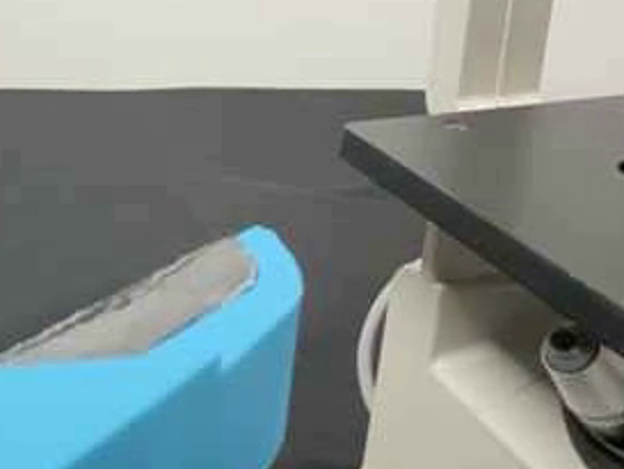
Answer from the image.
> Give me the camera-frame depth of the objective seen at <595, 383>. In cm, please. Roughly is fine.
The depth is 31 centimeters.
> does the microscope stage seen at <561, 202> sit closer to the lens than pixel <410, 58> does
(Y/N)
Y
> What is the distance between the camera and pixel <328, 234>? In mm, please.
I'd say 742 millimeters.
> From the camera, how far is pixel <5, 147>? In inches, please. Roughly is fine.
Somewhere near 34 inches.
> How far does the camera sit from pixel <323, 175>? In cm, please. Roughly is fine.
Close to 85 centimeters.
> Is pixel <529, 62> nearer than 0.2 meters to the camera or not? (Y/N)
N
